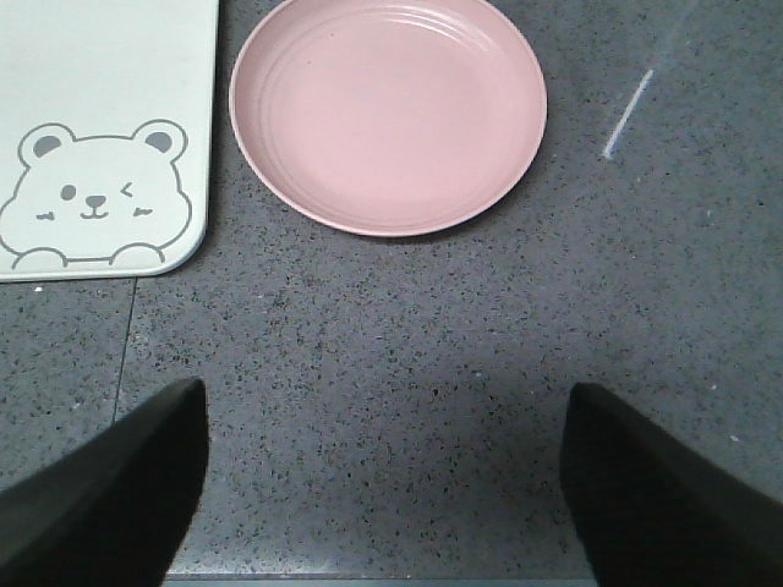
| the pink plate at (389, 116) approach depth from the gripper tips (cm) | 30.9 |
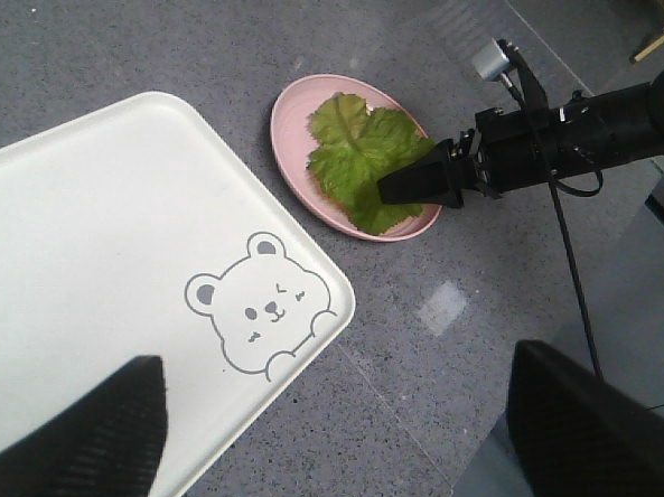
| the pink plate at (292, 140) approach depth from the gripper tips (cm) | 43.9 |
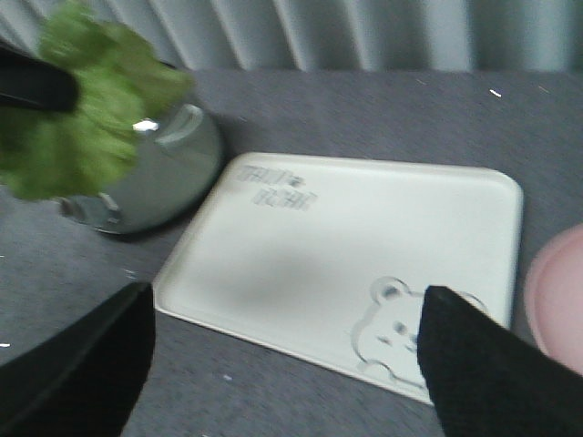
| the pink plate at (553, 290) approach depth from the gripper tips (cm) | 24.0 |
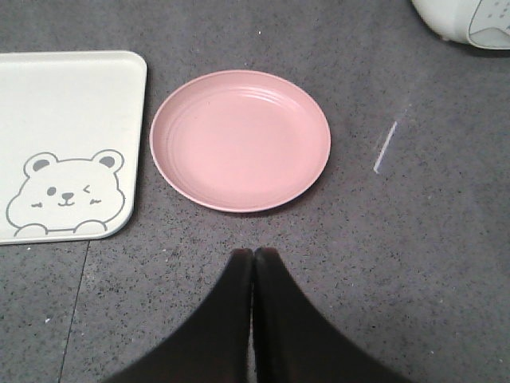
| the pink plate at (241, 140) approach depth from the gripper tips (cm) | 34.0 |
